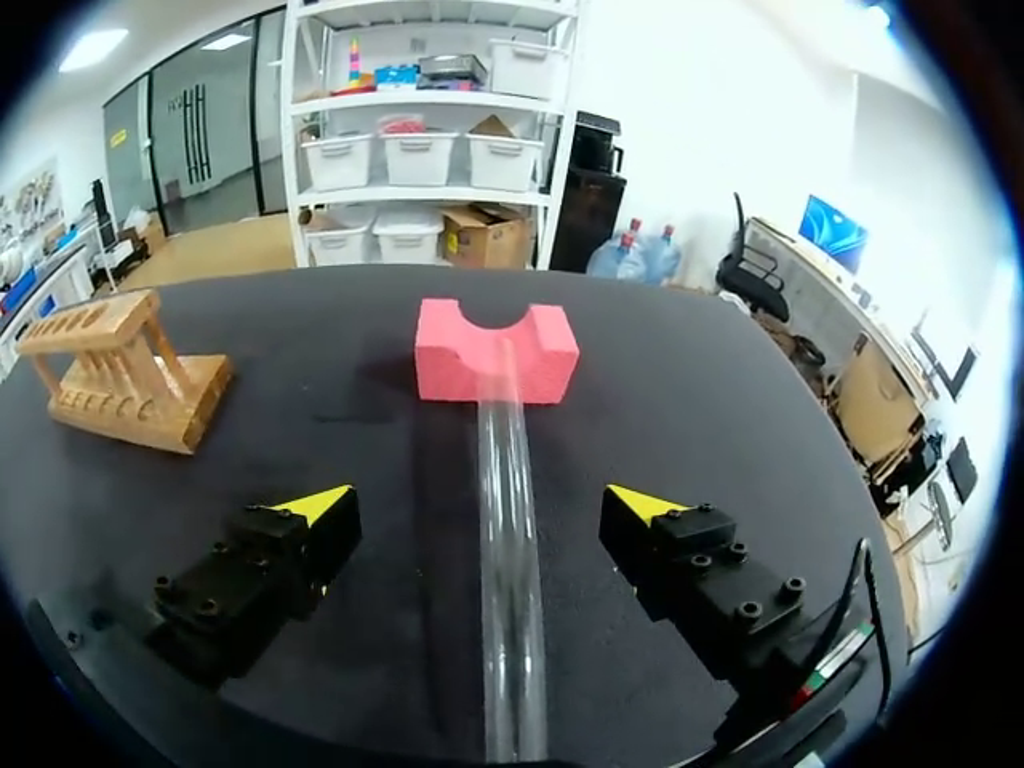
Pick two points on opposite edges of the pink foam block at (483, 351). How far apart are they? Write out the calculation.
Physical size ≈ 7.9 cm
Edge pixels: (416, 349), (577, 355)
Size in the image = √((577 − 416)² + (355 − 349)²) = 161 px
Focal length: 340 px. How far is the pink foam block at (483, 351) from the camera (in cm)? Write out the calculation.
Distance from the camera = focal length × physical size ÷ size in the image = 340 × 7.9 ÷ 161 = 16.7 cm
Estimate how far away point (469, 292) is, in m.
0.270
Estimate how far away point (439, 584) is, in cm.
11.2
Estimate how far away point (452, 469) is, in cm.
15.2
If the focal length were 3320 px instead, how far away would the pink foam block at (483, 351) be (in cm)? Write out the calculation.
Distance from the camera = focal length × physical size ÷ size in the image = 3320 × 7.9 ÷ 161 = 162.9 cm
